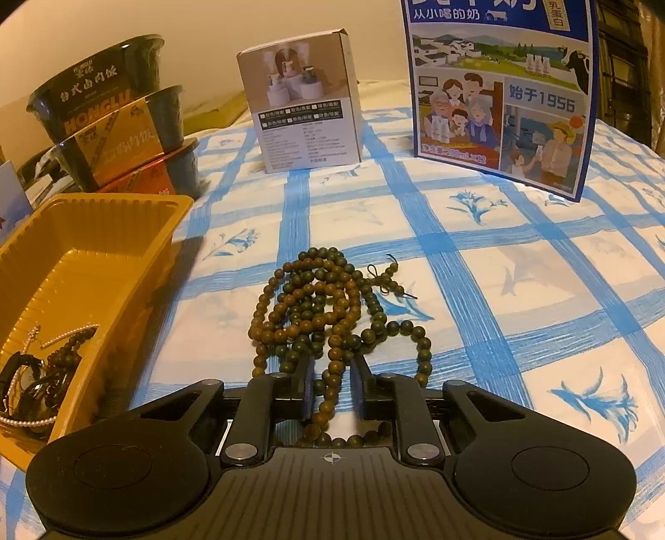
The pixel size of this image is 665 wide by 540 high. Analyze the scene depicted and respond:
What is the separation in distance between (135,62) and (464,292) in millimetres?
440

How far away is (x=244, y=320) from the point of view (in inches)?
8.41

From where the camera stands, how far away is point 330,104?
0.34 metres

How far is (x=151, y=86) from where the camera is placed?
28.9 cm

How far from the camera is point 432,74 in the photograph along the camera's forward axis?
29.3 cm

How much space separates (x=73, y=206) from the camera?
25.5cm

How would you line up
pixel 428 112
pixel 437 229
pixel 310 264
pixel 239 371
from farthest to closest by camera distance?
pixel 428 112 > pixel 437 229 > pixel 310 264 > pixel 239 371

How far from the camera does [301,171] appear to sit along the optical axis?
39.7 cm

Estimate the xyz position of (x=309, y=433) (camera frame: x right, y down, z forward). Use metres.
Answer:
(-0.011, 0.071, 0.139)

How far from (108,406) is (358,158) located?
39.2 cm

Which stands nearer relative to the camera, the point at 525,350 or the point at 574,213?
the point at 525,350

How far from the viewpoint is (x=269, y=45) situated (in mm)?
290

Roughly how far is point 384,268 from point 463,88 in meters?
0.25

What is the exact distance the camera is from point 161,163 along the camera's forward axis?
335mm

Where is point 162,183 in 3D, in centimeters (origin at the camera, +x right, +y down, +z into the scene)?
(-22.6, -13.7, 35.3)

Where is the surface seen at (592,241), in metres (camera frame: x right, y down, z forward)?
(0.245, -0.043, 0.213)

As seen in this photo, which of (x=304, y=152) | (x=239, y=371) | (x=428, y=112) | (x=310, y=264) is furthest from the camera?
(x=304, y=152)

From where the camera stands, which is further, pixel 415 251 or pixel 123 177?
pixel 123 177

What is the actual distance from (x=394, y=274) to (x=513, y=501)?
0.19 meters

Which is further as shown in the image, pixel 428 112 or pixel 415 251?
pixel 428 112

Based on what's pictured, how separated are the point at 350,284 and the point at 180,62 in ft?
4.02

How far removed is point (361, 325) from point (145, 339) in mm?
170

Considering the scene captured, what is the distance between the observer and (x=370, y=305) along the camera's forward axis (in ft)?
0.65
